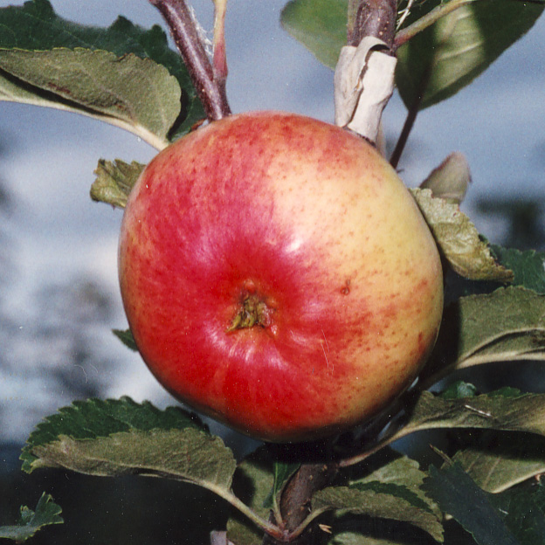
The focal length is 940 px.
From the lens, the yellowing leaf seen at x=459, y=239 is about 9 inches away.
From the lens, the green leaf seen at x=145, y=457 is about 9 inches away.
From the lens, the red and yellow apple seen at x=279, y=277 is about 8 inches away.
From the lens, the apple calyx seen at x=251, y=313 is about 9 inches away.
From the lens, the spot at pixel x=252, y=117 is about 9 inches away.
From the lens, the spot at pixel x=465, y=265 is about 10 inches away.
